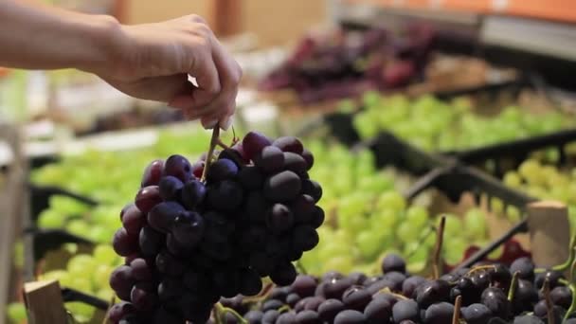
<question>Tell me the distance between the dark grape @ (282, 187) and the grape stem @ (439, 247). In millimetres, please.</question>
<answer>around 197 mm</answer>
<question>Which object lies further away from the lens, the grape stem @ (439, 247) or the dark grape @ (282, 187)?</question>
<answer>the grape stem</answer>
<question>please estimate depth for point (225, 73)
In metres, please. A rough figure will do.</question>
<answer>around 0.79 m</answer>
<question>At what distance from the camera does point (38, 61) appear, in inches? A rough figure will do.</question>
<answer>around 27 in</answer>
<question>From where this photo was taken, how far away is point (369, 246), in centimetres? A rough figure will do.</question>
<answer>around 114 cm</answer>
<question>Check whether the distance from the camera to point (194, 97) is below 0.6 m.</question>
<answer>no</answer>
